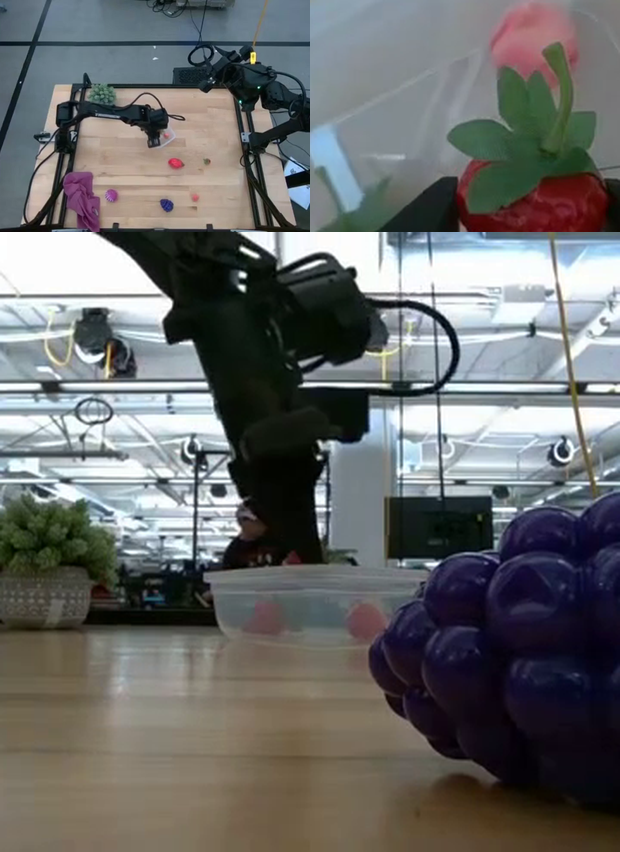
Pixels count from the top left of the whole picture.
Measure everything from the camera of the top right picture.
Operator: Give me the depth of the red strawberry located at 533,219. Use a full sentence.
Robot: The red strawberry located at 533,219 has a depth from the camera of 92 millimeters.
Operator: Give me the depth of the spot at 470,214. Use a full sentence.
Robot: The spot at 470,214 has a depth from the camera of 95 millimeters.
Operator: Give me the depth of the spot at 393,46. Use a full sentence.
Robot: The spot at 393,46 has a depth from the camera of 174 millimeters.
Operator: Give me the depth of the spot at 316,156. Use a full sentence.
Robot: The spot at 316,156 has a depth from the camera of 176 millimeters.
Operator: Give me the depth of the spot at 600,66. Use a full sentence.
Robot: The spot at 600,66 has a depth from the camera of 166 millimeters.
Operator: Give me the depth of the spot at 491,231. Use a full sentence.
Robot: The spot at 491,231 has a depth from the camera of 94 millimeters.
